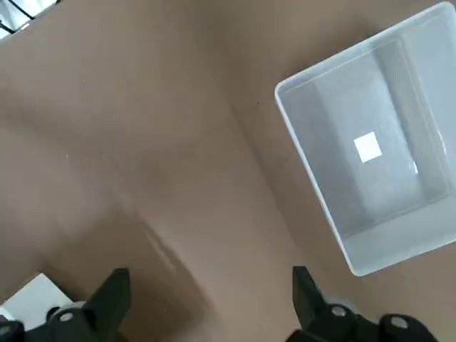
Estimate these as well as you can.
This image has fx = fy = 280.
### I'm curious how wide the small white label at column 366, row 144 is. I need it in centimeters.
Around 3.5 centimeters.

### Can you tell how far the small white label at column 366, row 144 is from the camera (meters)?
Around 0.478 meters.

